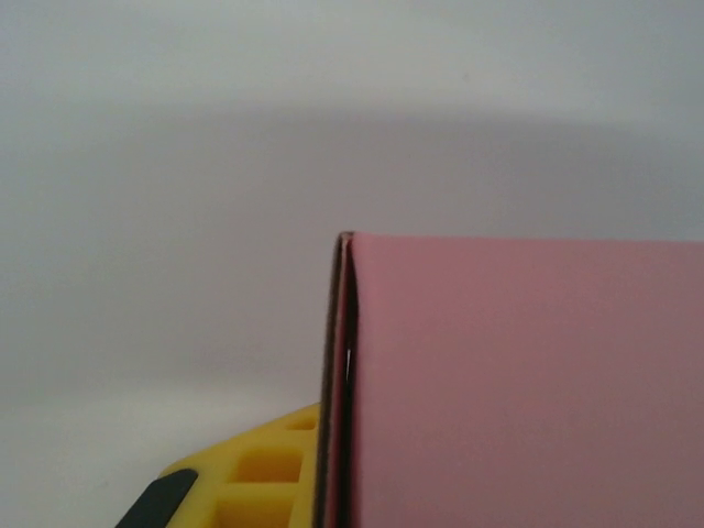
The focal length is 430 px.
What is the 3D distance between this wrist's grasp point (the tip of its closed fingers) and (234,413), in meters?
0.108

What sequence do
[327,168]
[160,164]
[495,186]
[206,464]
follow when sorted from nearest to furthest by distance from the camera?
[206,464] < [160,164] < [327,168] < [495,186]

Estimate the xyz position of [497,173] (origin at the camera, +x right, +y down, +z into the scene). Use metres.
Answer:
(0.097, -0.059, 0.280)

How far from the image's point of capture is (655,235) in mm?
311

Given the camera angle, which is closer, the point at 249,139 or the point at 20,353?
the point at 20,353

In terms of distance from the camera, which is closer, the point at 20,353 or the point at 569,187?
the point at 20,353

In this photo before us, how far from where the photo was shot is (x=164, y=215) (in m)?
0.201

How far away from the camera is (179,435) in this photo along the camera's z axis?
17.5 centimetres

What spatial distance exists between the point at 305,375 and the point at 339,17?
0.744 ft

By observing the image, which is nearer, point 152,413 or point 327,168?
point 152,413

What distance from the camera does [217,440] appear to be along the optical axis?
0.587 ft

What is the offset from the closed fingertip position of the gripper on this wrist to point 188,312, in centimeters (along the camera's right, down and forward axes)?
(-7.3, -1.3, 9.8)

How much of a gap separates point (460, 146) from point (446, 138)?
1.1 cm

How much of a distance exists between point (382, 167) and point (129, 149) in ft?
0.436

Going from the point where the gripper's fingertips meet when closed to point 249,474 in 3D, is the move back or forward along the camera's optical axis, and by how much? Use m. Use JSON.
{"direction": "back", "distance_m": 0.026}

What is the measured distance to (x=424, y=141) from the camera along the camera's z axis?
0.268 meters

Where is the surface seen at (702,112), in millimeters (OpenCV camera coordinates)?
(318, -136, 384)

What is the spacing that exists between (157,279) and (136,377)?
0.043 metres

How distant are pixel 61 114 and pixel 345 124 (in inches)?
5.66

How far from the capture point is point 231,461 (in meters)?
0.066

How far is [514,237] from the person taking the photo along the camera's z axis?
0.267 m

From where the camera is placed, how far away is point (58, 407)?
165 mm

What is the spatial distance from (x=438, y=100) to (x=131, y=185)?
194mm

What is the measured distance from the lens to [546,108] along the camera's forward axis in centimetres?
31.7

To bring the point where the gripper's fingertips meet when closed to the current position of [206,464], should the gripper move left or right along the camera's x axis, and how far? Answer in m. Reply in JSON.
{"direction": "left", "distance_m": 0.023}

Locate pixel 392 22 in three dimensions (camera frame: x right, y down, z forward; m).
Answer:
(0.030, -0.165, 0.293)

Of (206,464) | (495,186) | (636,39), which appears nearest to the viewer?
(206,464)
